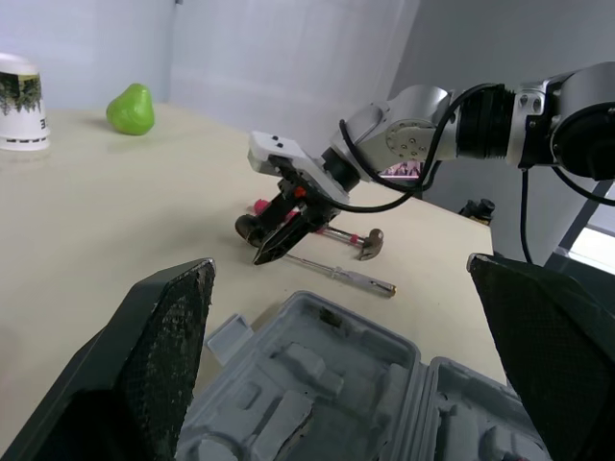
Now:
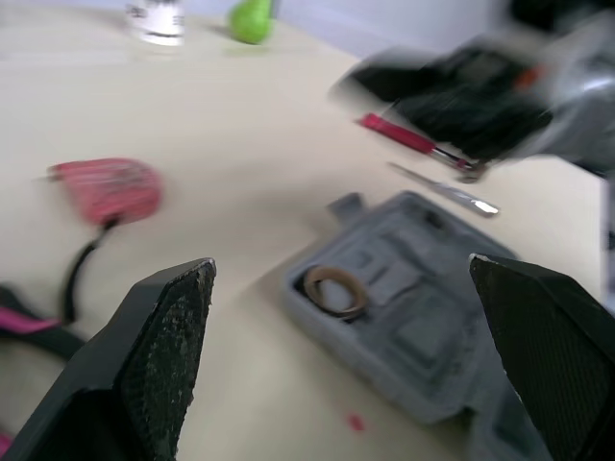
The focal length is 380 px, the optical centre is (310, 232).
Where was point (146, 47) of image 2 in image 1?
[7, 155]
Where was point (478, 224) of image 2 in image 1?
[375, 313]
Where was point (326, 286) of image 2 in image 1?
[202, 450]
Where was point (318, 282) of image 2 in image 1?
[193, 449]
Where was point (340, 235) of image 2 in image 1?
[222, 371]
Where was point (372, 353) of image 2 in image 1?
out of view
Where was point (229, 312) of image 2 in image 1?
out of view
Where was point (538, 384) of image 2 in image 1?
on the gripper
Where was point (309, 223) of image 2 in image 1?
hidden
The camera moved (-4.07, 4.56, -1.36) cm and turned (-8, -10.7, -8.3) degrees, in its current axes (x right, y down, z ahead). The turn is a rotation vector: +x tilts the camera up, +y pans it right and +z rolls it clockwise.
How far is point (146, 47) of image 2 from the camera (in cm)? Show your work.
Same point in image 1: (7, 155)
Lens distortion: too large to triangulate
Estimated depth: about 52.6 cm
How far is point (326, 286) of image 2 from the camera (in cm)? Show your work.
Same point in image 1: (202, 450)
Lens distortion: small
With the camera's turn undone = (202, 450) rotated by (8, 10.7, 8.3) degrees = (256, 367)
Parallax in y = 367 - 286 = 81 px
Pixels from centre = 367 - 232 = 135 px
Depth = (focal length * move down - pixels from centre * move ahead) / parallax = (380 * 4.56 - 135 * (-1.36)) / 81 = (1732.8 - (-183.6)) / 81 = 1916.4 / 81 = 23.7 cm
